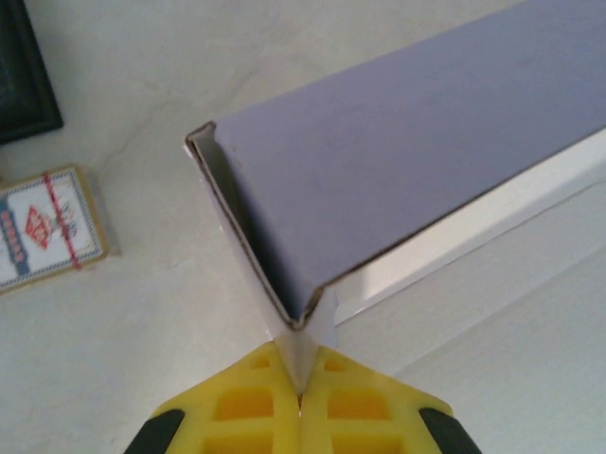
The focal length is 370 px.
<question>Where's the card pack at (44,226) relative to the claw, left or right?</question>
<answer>left</answer>
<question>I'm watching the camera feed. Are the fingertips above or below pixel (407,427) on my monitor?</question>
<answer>above</answer>
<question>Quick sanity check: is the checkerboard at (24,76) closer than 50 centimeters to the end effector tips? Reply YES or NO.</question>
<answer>YES</answer>
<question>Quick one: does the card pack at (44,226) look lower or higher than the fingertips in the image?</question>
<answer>higher</answer>
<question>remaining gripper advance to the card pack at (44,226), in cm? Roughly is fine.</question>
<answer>12</answer>
